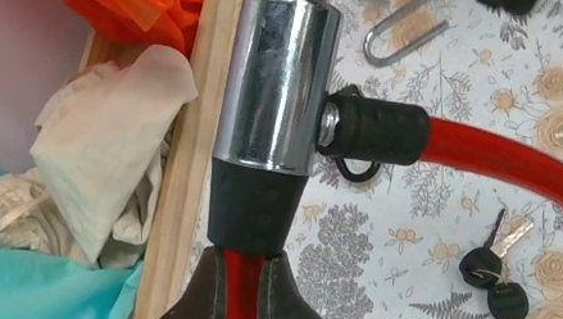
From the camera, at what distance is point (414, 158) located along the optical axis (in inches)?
5.81

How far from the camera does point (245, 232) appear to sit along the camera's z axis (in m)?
0.128

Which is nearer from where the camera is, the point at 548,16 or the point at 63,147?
the point at 548,16

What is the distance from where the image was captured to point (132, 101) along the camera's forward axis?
55.8 centimetres

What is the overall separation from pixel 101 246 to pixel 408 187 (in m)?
0.315

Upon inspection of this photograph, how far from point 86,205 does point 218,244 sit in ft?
1.533

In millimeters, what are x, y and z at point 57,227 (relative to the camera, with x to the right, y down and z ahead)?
(-257, 78, 614)

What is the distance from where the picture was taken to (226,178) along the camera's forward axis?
0.127 meters

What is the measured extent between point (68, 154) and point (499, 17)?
0.429 metres

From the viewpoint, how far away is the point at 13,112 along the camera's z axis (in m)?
0.696

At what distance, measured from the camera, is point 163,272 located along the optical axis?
0.552 meters

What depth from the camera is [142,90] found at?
1.844 ft

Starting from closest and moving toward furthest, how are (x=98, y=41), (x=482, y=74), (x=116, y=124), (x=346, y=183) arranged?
(x=482, y=74) → (x=346, y=183) → (x=116, y=124) → (x=98, y=41)

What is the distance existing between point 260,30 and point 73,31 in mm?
741

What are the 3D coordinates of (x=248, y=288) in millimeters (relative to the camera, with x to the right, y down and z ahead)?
(-7, 26, 111)

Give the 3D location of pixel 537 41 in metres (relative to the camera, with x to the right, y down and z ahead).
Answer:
(0.207, -0.095, 0.460)

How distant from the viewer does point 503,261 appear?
411 millimetres

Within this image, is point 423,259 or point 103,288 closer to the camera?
point 423,259

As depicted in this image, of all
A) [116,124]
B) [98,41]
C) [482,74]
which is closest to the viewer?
[482,74]

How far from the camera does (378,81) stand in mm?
533

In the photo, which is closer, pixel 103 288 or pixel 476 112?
pixel 476 112

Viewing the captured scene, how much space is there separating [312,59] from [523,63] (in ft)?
1.276

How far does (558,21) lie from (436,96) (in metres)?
0.109
